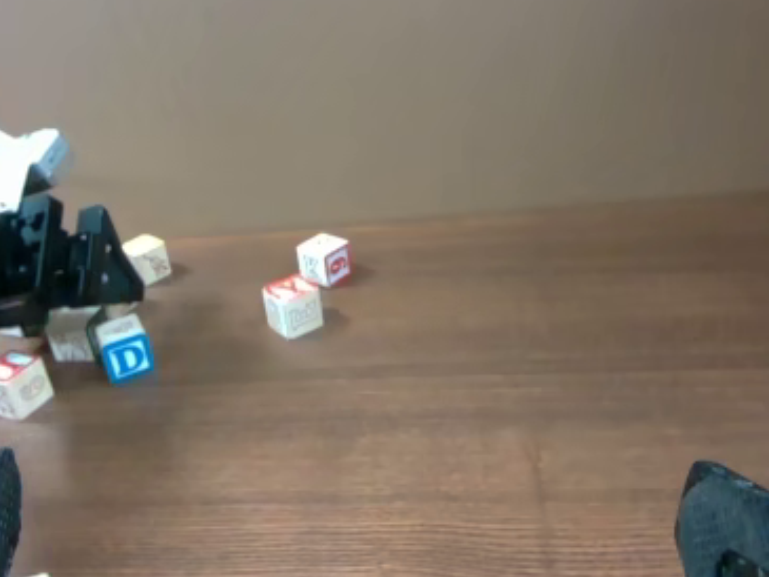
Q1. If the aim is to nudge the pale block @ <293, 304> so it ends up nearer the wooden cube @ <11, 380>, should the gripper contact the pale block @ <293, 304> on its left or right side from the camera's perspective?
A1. right

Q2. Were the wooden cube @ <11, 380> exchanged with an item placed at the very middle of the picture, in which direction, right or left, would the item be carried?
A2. left

